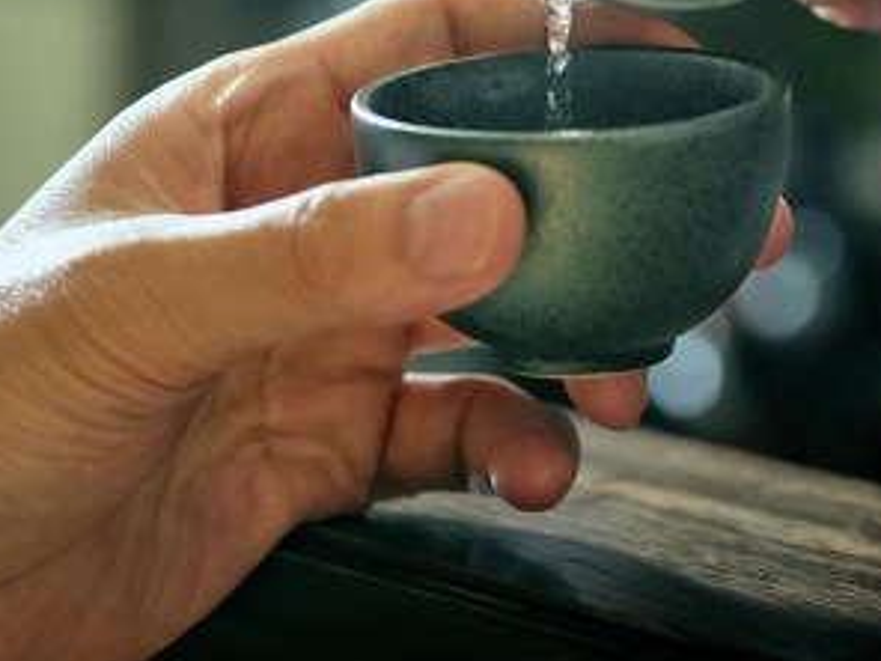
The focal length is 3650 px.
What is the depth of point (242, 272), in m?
0.50
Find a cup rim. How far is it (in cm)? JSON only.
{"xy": [575, 132], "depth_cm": 50.9}
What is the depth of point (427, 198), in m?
0.49
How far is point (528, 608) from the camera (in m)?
0.51
